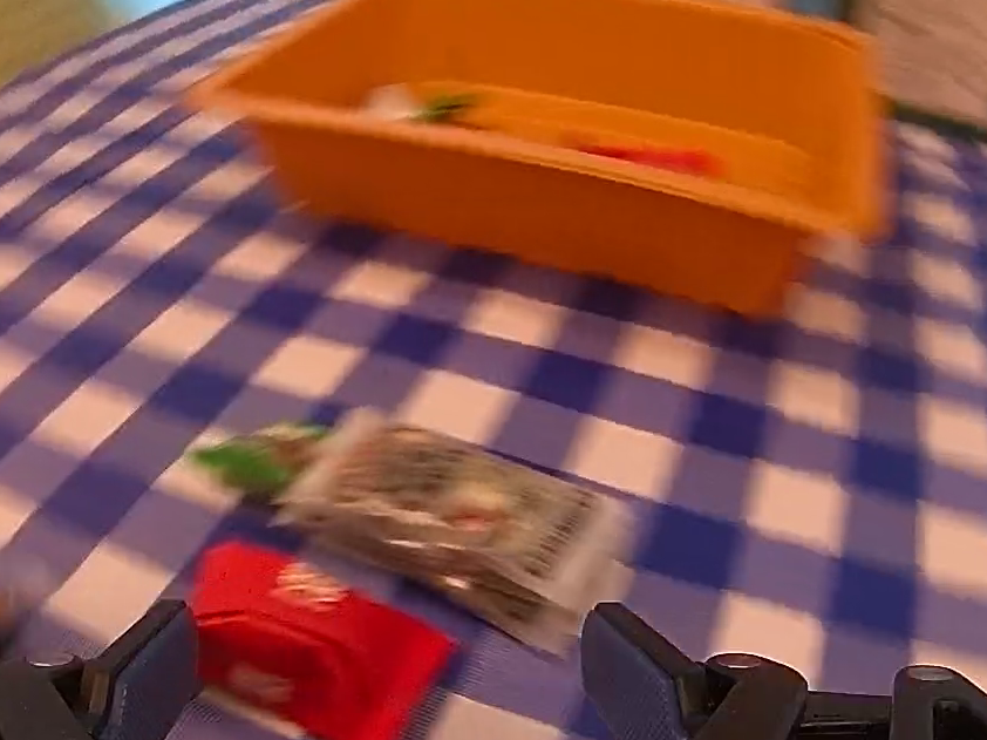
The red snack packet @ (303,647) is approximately 3 cm in width.
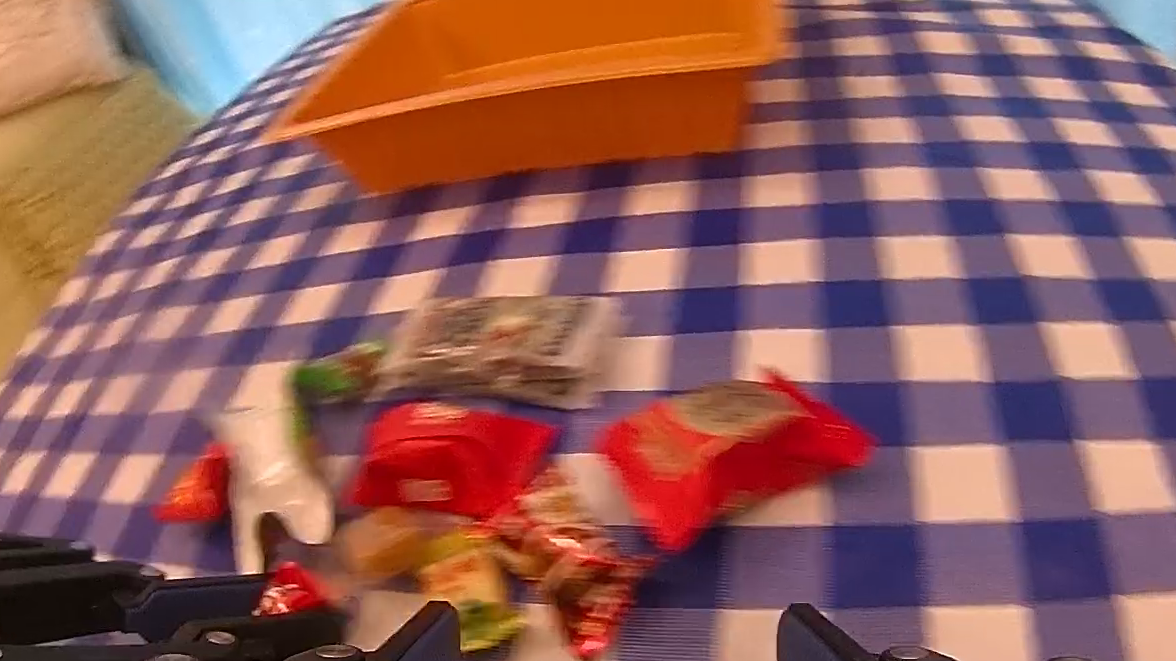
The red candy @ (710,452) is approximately 4 cm in width.
